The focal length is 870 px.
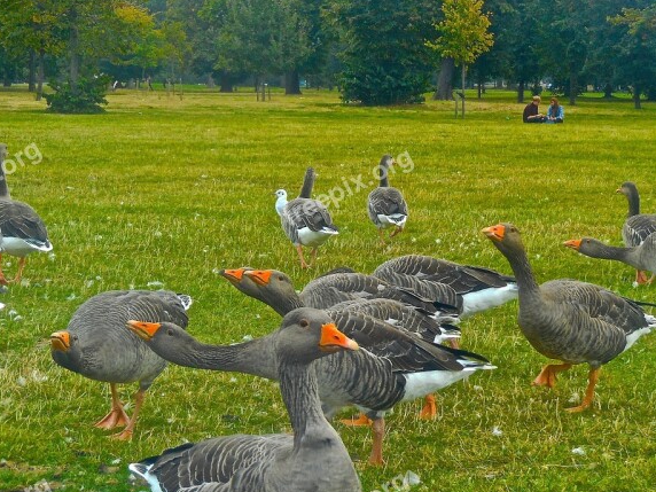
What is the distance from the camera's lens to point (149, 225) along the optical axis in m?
17.7

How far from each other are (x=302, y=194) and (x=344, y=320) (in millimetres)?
9616

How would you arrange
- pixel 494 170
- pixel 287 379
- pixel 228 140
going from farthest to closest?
pixel 228 140 → pixel 494 170 → pixel 287 379

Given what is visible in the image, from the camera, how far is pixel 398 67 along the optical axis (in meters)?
69.9

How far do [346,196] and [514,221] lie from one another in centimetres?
504

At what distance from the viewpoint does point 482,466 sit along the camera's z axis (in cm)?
715

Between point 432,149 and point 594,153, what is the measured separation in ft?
20.5

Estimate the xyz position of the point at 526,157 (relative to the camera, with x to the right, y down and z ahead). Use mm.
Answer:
(7262, -3223, 31293)

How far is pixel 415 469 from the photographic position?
280 inches

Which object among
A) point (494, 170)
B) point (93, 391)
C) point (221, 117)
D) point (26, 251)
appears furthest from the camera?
point (221, 117)

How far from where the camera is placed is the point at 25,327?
11.0 metres

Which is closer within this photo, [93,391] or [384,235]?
[93,391]

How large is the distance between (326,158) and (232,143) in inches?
273

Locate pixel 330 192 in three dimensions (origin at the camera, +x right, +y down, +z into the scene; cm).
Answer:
(8, -137, 2204)

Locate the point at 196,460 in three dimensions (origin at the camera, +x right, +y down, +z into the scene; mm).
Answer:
(-817, 1338, 5508)

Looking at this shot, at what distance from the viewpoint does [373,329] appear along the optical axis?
752cm

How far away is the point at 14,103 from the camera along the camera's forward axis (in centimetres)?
6826

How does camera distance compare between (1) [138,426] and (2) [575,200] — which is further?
(2) [575,200]

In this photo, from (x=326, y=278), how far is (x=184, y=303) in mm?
1633

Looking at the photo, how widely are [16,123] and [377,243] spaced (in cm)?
3592

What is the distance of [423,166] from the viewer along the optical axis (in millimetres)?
28550

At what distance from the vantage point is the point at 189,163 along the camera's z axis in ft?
95.6

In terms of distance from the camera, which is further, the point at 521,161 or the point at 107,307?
the point at 521,161
